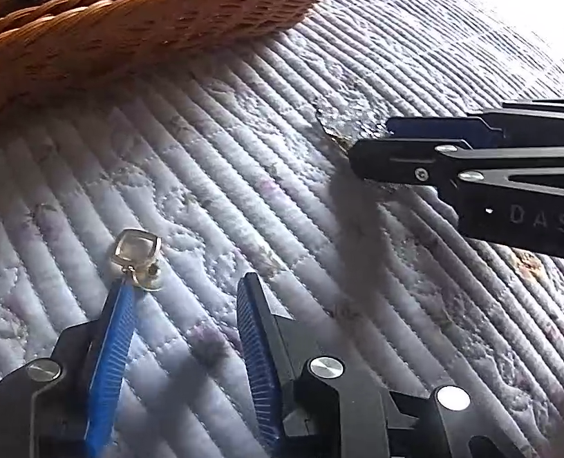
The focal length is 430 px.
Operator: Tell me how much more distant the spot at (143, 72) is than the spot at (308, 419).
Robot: About 11.3 cm
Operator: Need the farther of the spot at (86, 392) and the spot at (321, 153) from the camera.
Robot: The spot at (321, 153)
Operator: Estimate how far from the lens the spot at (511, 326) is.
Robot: About 15.9 cm
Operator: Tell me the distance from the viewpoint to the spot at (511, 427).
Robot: About 13.4 cm
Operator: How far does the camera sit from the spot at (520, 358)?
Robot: About 15.1 cm
